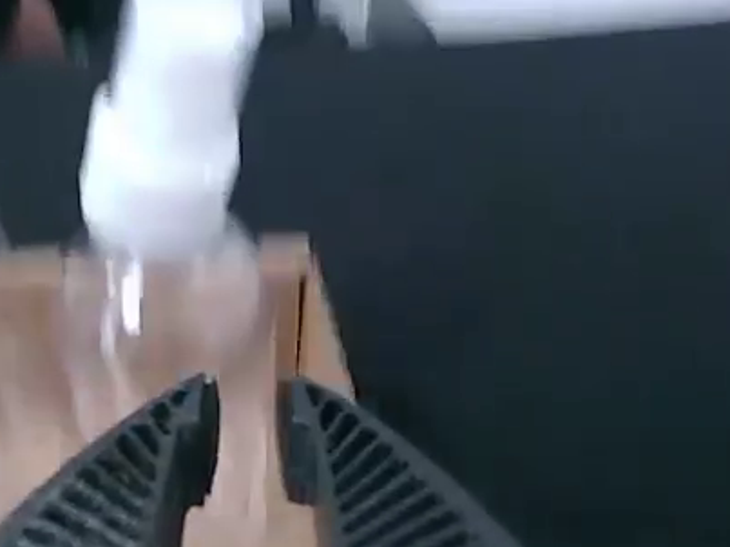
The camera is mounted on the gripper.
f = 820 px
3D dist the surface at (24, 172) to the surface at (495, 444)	192 mm
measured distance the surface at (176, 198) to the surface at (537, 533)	127 mm
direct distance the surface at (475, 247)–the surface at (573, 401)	64 mm
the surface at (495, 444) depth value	228 mm
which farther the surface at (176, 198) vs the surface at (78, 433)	the surface at (78, 433)
